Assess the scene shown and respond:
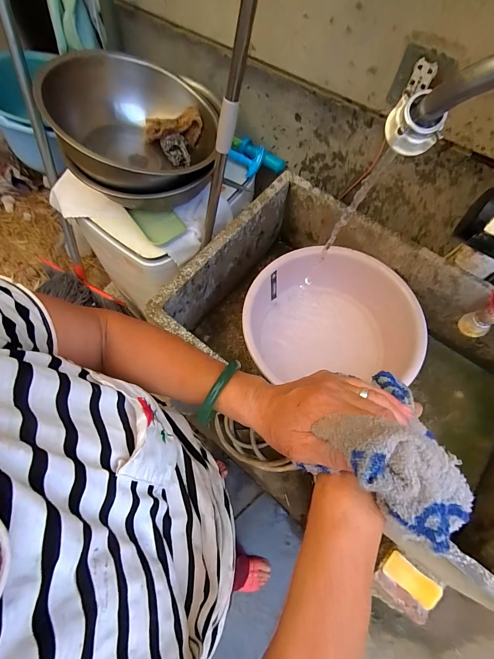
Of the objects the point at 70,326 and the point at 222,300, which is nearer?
the point at 70,326

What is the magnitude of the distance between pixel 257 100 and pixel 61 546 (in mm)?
867

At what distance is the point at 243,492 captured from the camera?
3.993 ft

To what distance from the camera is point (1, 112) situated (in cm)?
75.9

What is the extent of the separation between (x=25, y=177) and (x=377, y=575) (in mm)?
2131

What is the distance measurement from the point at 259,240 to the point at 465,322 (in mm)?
497

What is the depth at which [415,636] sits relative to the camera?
108.5 centimetres

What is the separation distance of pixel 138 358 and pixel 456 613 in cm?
158.6

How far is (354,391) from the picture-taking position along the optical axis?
10.45 inches

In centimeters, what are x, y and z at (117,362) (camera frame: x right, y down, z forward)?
(-13.9, 3.6, 32.4)

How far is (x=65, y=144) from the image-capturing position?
0.586 meters

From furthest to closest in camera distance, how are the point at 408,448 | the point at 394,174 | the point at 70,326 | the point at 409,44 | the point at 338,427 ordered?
the point at 394,174 > the point at 409,44 > the point at 70,326 > the point at 338,427 > the point at 408,448

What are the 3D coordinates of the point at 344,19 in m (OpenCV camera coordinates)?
(0.161, -0.519, 0.547)

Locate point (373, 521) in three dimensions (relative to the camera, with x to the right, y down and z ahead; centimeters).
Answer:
(9.1, 14.0, 22.5)

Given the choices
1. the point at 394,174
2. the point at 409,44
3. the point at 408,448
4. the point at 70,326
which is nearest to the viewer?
the point at 408,448

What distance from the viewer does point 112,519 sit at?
217 mm

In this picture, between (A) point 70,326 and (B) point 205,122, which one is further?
(B) point 205,122

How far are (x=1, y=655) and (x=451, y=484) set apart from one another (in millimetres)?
268

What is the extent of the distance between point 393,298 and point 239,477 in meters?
0.923

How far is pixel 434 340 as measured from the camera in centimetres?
79.1

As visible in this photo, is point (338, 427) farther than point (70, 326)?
No

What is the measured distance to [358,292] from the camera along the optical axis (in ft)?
2.469

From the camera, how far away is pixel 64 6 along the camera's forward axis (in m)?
0.750
